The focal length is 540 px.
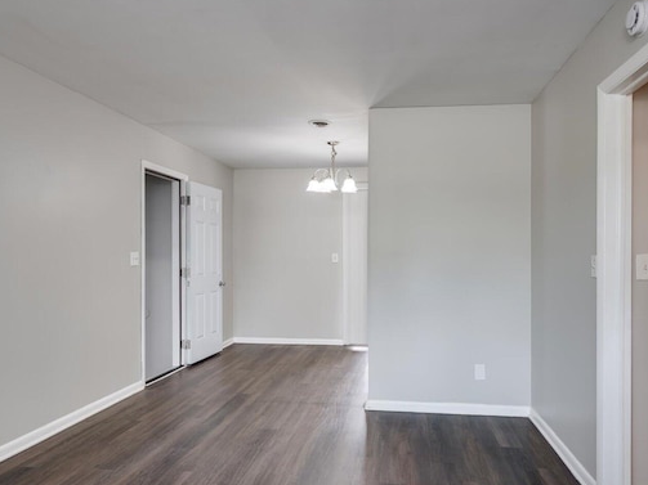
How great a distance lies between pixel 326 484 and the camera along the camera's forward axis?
2762 millimetres

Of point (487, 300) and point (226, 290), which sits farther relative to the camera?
point (226, 290)

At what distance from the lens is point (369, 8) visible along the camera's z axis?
254 centimetres

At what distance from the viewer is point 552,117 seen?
3504 mm

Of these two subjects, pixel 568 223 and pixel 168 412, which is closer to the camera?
pixel 568 223

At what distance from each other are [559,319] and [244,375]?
3.01 metres

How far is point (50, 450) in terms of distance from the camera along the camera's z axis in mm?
3122

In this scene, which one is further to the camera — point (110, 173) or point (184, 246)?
point (184, 246)

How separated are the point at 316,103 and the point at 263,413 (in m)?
2.34

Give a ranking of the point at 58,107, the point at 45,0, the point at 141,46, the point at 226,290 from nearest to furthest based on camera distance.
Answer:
1. the point at 45,0
2. the point at 141,46
3. the point at 58,107
4. the point at 226,290

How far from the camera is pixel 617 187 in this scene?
254 centimetres

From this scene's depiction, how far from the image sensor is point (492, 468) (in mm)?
3013

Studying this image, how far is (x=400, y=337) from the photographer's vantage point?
4121 millimetres

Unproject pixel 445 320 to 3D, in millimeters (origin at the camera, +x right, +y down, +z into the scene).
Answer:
(898, 587, 4086)

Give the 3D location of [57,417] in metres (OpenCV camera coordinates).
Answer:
(-1.75, 1.15, 3.45)

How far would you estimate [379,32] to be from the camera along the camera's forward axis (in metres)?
2.81

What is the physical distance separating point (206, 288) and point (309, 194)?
190cm

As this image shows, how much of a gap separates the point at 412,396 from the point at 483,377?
0.54 meters

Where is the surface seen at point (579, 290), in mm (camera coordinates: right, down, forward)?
(1342, 253, 2933)

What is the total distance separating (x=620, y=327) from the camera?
2531 mm

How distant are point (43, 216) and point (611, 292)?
10.5 ft

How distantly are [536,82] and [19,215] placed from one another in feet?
10.9

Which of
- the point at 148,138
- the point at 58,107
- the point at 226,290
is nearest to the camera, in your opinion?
the point at 58,107
